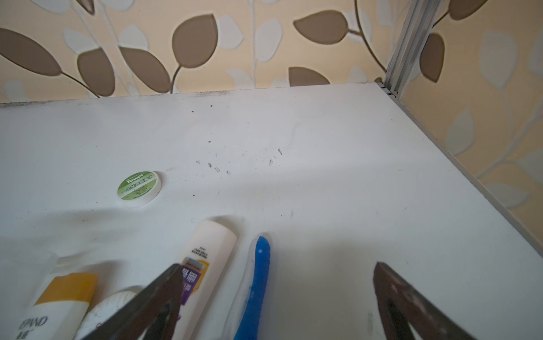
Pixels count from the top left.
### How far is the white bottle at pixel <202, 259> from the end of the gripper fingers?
10.8 centimeters.

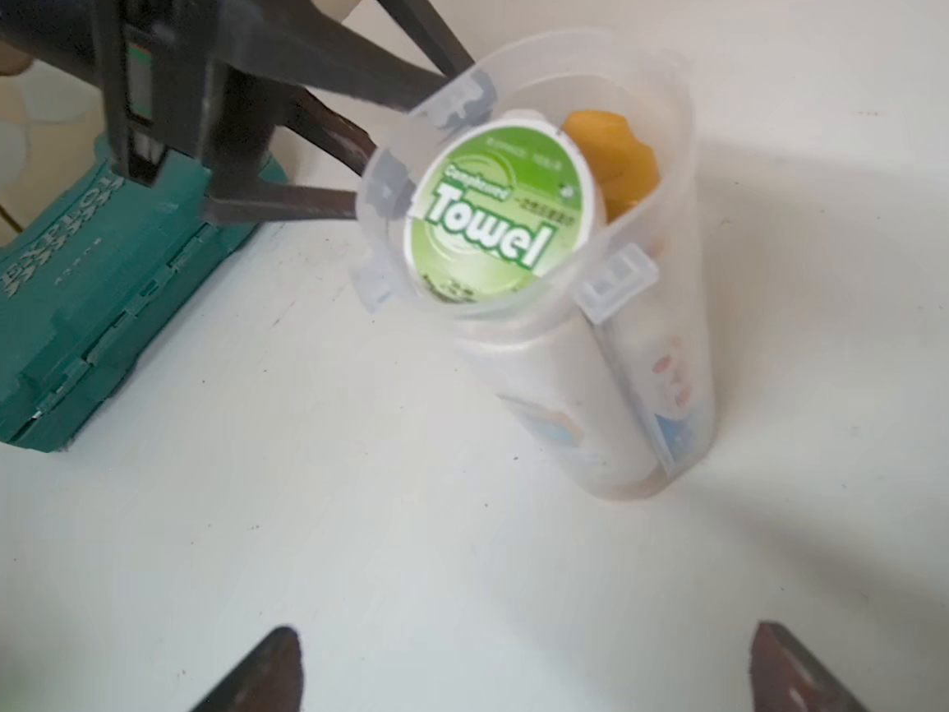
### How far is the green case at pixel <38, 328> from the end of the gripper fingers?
40.0 centimeters.

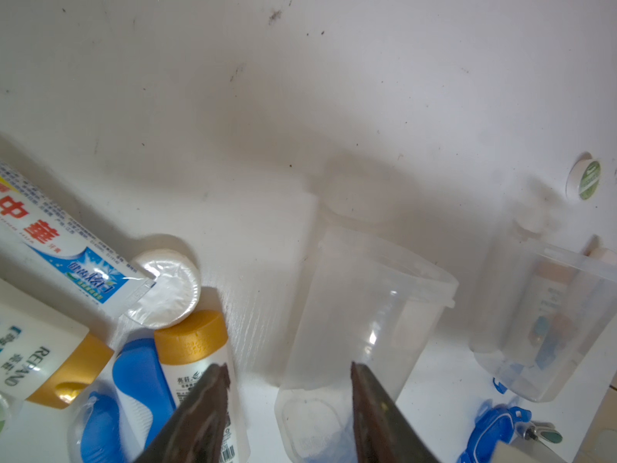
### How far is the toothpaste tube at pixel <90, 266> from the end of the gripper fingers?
11.4 centimeters.

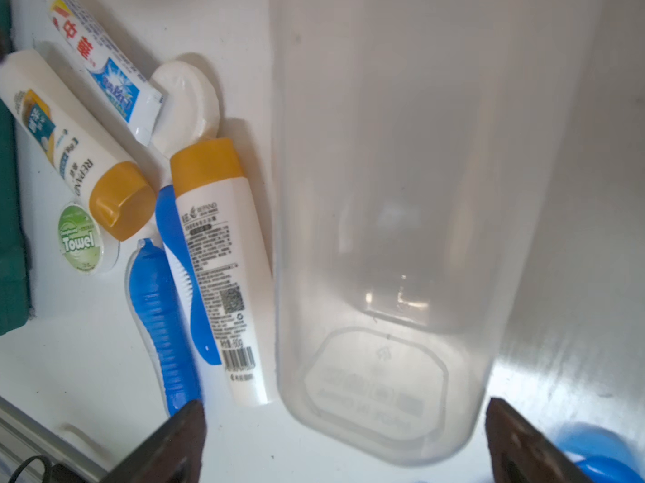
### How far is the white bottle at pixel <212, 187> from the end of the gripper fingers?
10.6 centimeters.

